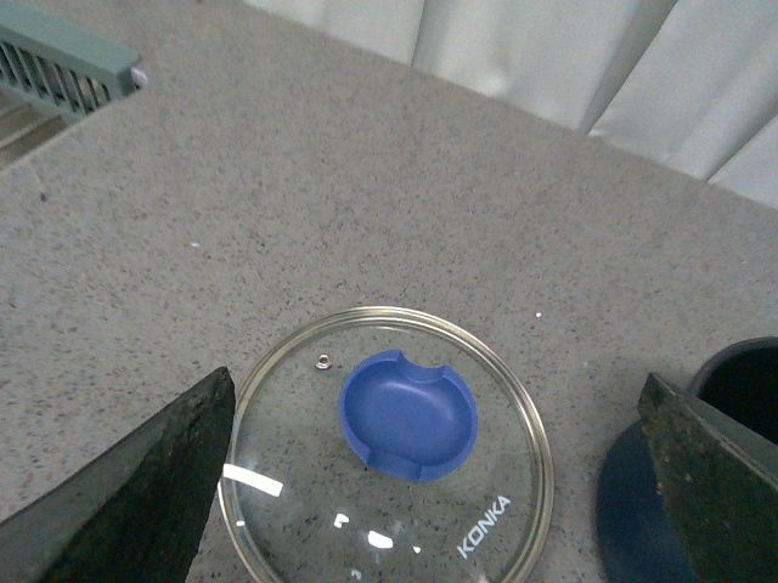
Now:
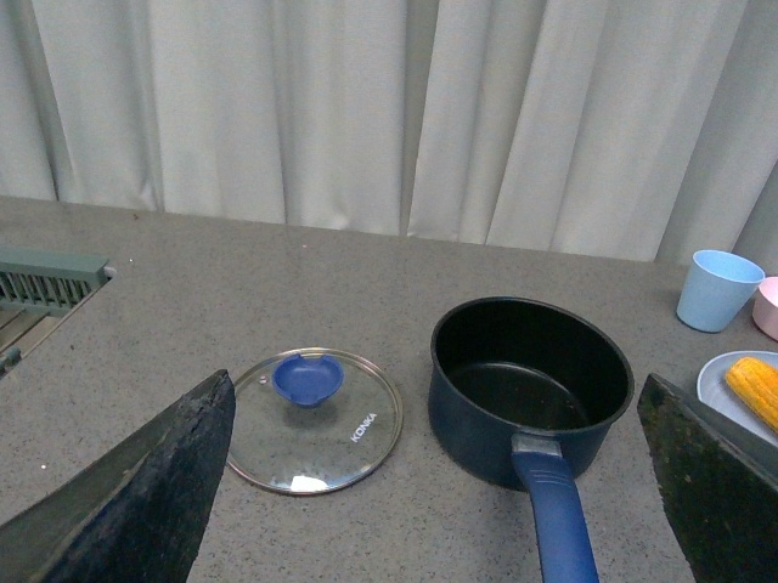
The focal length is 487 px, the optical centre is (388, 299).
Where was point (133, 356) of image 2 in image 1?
[129, 240]
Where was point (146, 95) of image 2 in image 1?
out of view
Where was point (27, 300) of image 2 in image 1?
[31, 89]
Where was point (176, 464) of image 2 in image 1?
on the gripper
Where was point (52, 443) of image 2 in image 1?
out of view
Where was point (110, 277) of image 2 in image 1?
[138, 87]
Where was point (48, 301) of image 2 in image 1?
[57, 98]
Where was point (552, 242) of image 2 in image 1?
out of view
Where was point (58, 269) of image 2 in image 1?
[66, 53]
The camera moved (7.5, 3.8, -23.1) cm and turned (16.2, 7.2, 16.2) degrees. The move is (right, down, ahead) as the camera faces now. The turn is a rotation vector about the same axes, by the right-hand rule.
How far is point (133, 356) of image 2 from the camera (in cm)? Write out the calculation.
Same point in image 1: (129, 240)
Lens distortion: small
With the camera's turn undone = (129, 240) rotated by (-16.2, -7.2, -16.2) degrees = (49, 471)
Shift in y = 471 - 356 = 115 px
Pixels from centre = 471 - 299 = 172 px
Depth = (focal length × move down - pixels from centre × move ahead) / shift = (487 × 3.8 - 172 × (-23.1)) / 115 = (1850.6 - (-3973.2)) / 115 = 5823.8 / 115 = 50.6 cm
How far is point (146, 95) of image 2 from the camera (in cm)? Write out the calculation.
Same point in image 1: out of view, so can't triangulate
Estimated depth ≈ 70.1 cm
